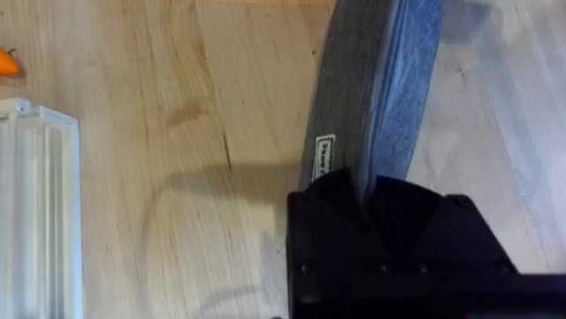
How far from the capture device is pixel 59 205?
0.261 meters

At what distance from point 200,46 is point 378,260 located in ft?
0.820

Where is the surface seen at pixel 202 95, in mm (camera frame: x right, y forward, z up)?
(-68, 281, 59)

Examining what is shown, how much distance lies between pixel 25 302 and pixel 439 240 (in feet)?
0.946

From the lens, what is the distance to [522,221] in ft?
0.849

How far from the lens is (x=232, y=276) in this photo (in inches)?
10.27

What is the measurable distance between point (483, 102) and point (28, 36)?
1.341 ft

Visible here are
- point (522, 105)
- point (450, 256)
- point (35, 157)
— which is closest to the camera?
point (450, 256)

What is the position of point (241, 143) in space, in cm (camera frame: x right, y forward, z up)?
(-3.3, 27.4, 1.7)

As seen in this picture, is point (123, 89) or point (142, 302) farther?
point (123, 89)

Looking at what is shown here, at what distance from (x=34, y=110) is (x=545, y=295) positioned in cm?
30.3

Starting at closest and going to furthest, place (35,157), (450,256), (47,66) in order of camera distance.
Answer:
(450,256)
(35,157)
(47,66)

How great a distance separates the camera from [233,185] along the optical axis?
270 millimetres

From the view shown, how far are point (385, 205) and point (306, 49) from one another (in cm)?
18.6

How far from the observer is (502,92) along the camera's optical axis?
273 mm

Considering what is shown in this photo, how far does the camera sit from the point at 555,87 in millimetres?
272

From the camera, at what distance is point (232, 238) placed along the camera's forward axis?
0.868ft

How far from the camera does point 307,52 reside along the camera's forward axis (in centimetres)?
28.3

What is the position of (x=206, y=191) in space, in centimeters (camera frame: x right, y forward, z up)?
(-6.2, 27.0, -2.4)

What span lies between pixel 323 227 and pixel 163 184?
7.56 inches

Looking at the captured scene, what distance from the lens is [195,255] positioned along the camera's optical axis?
26.4cm

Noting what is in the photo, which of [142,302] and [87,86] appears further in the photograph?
[87,86]
